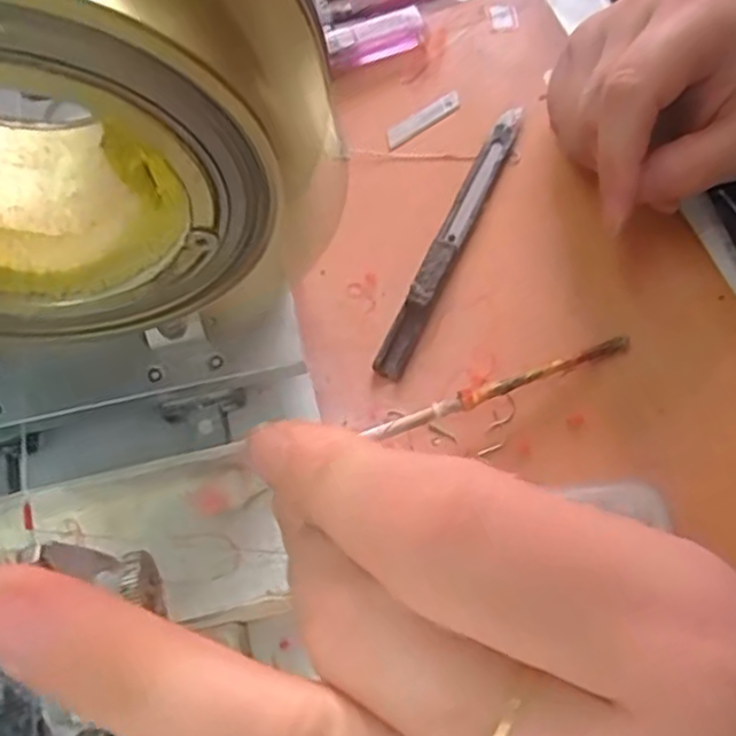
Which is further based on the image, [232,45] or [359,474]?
[232,45]

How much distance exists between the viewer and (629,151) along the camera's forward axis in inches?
9.43

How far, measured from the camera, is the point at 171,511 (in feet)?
0.78

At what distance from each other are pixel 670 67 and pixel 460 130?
10.7 cm

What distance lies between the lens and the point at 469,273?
292mm

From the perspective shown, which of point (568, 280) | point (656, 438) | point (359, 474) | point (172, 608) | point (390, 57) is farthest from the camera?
point (390, 57)

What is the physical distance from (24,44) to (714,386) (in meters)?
0.25

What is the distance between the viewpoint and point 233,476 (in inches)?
9.06

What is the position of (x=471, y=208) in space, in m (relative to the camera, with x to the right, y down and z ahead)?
(0.044, -0.067, 0.303)

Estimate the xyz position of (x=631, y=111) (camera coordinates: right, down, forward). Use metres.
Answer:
(0.087, -0.084, 0.235)

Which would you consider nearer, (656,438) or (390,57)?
(656,438)

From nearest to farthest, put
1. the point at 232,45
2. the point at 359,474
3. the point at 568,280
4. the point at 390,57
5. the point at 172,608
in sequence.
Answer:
the point at 359,474, the point at 232,45, the point at 172,608, the point at 568,280, the point at 390,57

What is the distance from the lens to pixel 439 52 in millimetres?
341

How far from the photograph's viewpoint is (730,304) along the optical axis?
0.916 ft

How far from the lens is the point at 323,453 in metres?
0.11

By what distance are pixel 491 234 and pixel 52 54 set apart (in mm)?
213

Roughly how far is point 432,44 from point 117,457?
9.17 inches

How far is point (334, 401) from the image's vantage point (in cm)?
27.5

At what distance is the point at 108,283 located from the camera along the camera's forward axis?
16.5 centimetres

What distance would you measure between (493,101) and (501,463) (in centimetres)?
17.2

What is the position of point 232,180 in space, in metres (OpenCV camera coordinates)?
(-0.026, -0.036, 0.142)

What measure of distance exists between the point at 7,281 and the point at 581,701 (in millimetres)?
141

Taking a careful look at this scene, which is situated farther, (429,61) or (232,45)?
(429,61)
